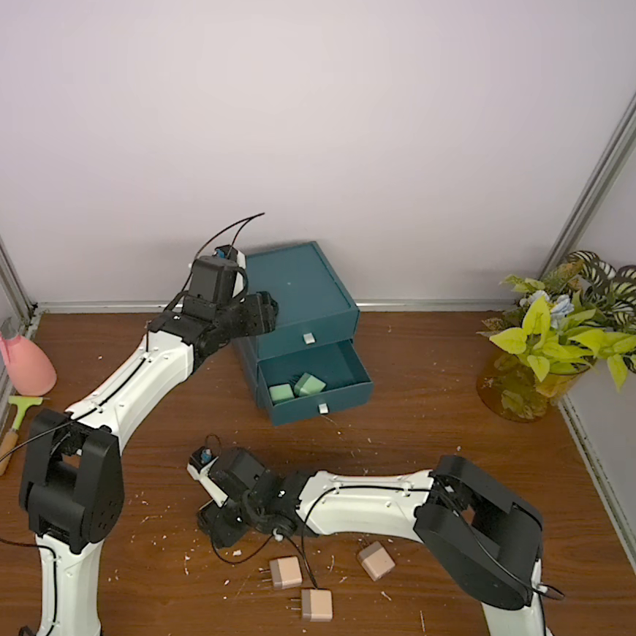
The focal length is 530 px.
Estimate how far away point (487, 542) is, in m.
0.495
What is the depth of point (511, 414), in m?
1.038
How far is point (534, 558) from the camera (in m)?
0.508
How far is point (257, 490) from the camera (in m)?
0.709
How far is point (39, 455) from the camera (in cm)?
53.6
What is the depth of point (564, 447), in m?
1.015
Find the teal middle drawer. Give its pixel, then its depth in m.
(349, 389), 0.901 m
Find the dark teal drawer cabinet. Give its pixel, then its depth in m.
(309, 360), 0.918 m
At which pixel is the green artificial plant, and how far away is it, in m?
(590, 308), 0.869 m
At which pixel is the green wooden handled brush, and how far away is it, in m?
(19, 400), 1.081 m
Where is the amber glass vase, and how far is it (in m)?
(530, 373), 0.799 m
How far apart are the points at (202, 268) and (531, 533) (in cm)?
49.1
